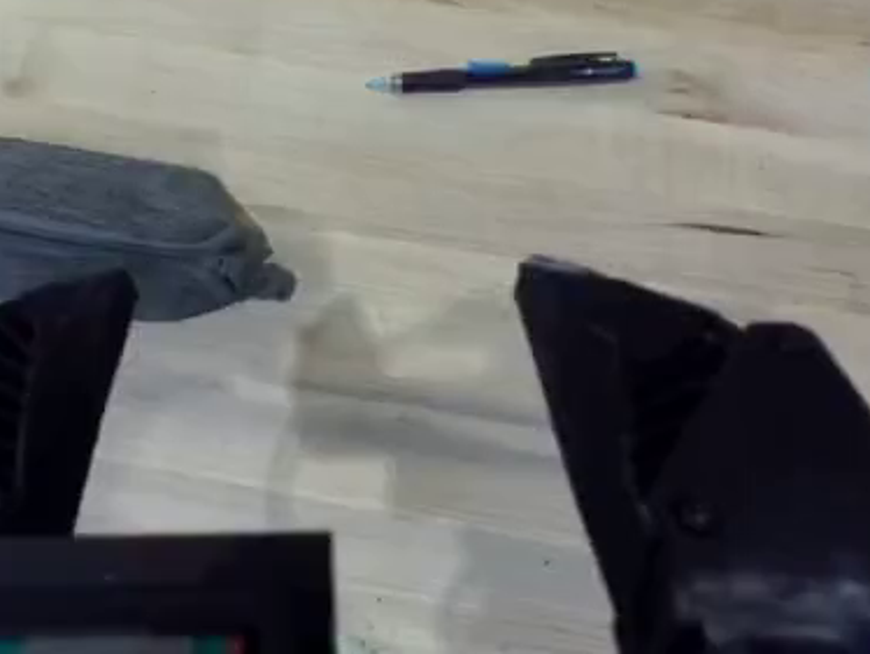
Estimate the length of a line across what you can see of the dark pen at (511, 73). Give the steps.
Real span ≈ 14.1 cm
Opposite edges: (373, 81), (633, 66)
Span in pixels = √((633 − 373)² + (81 − 66)²) = 260 px
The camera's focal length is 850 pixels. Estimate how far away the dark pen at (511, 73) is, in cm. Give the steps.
Depth = focal length × real span / span in pixels = 850 × 14.1 / 260 = 46.1 cm
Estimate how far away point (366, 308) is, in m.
0.465
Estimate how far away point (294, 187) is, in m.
0.476
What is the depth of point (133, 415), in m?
0.467
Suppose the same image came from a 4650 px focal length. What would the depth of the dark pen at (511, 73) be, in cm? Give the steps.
Depth = focal length × real span / span in pixels = 4650 × 14.1 / 260 = 252.2 cm
